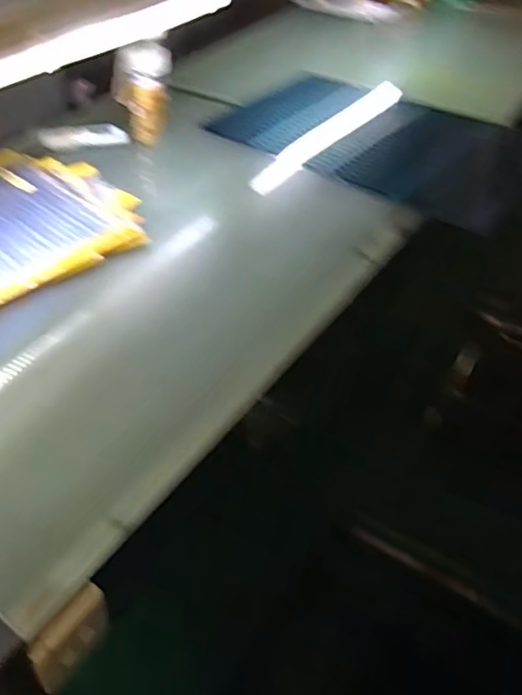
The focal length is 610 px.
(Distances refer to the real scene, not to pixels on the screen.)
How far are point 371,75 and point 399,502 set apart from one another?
1.318 meters

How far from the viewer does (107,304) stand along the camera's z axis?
131.9 centimetres

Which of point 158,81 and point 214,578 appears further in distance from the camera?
point 158,81

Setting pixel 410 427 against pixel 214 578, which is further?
pixel 410 427

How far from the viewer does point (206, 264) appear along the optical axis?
1.349m

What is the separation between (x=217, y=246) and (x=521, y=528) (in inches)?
32.98

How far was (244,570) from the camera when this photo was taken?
40.46 inches

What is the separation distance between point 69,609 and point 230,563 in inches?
18.55

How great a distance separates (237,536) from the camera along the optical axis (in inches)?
40.62

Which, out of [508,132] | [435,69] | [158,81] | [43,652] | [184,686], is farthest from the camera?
[435,69]

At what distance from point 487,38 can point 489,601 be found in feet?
4.942

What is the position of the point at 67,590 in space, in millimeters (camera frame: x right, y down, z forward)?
(-185, 229, 571)

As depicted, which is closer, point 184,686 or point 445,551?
point 184,686

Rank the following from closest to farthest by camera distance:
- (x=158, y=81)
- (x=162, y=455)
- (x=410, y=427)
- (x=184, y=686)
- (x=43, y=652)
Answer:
(x=43, y=652) < (x=162, y=455) < (x=184, y=686) < (x=158, y=81) < (x=410, y=427)

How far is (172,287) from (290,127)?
0.467 m

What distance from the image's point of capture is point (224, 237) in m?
1.388

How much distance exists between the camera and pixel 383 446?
5.252 ft

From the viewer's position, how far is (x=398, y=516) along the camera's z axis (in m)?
1.555

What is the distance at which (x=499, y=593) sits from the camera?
134.7 centimetres

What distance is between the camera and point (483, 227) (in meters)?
1.427

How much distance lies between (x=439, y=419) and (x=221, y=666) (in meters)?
0.801

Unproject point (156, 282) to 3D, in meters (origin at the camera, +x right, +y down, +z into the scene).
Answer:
(-0.237, -0.146, 1.336)

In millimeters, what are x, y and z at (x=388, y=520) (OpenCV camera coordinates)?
(284, 404, 1573)
